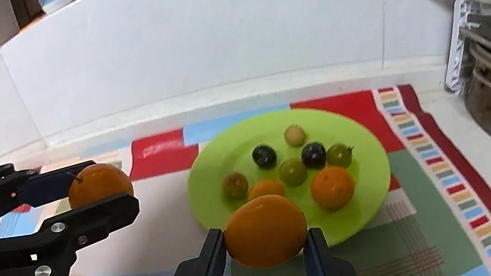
the green fruit at (292, 172) width (real)	2.9 centimetres.
camera proximity the smooth orange at (266, 232) vs the green plate	The smooth orange.
